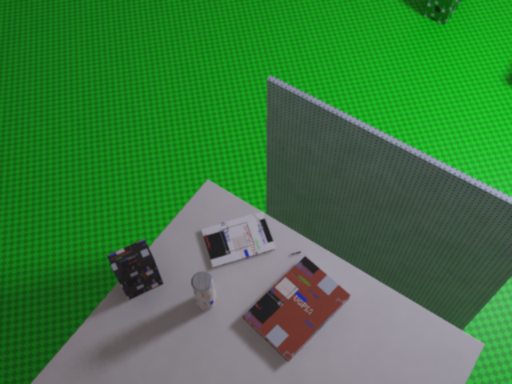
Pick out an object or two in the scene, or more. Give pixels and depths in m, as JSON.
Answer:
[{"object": "can", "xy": [204, 290], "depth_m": 1.403}]

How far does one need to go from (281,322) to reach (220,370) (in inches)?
7.48

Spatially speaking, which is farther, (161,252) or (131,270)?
(161,252)

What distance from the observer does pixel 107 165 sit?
278.4cm

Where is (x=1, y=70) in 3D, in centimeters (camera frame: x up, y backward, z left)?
(64.8, -311.1, 135.4)

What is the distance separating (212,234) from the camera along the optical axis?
1.617 m

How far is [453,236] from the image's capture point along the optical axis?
1.783m

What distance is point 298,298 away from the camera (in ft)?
4.937

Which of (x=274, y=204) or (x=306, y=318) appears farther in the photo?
(x=274, y=204)

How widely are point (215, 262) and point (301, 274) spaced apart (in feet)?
0.758

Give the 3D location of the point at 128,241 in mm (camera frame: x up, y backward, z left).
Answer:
(-216, -2573, 561)

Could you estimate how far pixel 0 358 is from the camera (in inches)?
91.00

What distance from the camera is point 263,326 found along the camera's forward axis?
4.818 feet

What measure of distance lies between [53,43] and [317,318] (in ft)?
7.956

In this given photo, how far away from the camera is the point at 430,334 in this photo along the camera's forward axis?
1.474 meters

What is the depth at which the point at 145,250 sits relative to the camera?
4.664 ft

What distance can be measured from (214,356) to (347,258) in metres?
0.991

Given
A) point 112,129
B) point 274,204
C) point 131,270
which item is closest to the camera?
point 131,270
